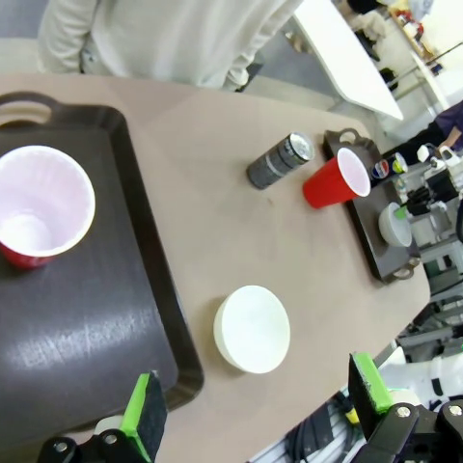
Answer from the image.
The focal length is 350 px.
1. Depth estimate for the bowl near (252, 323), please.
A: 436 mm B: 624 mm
A
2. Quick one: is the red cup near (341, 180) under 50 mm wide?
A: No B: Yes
A
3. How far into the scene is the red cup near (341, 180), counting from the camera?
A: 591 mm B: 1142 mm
A
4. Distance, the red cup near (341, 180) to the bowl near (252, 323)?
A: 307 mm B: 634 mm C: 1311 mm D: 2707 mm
A
